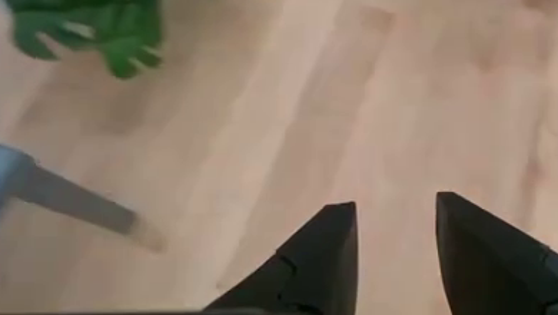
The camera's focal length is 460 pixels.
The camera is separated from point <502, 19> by 38.3 cm.
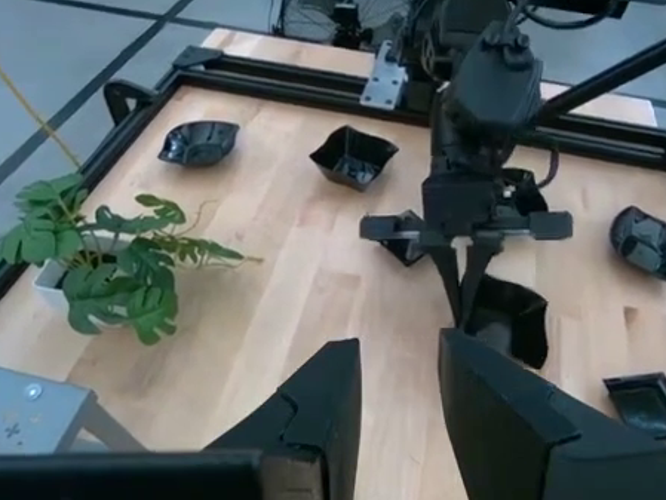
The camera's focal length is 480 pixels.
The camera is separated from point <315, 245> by 55.1 cm.
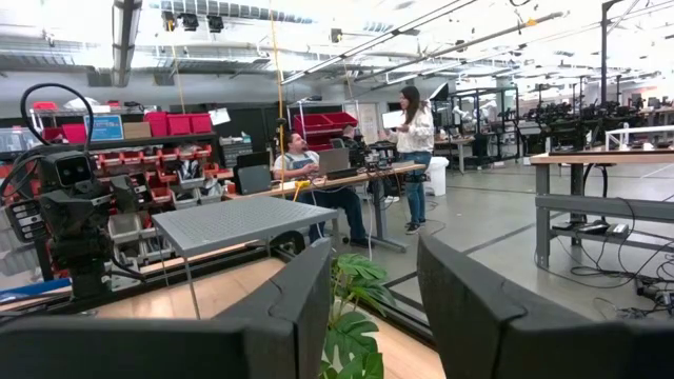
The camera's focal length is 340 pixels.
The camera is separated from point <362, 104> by 484.0 cm.
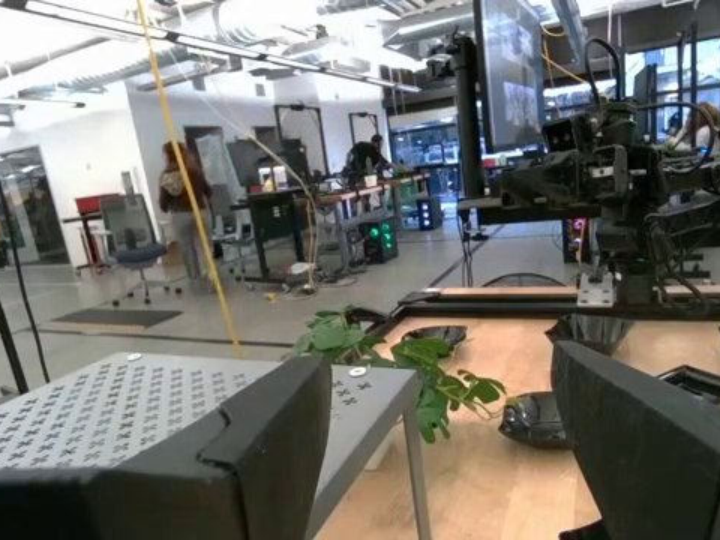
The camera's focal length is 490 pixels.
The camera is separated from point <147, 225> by 465.5 cm.
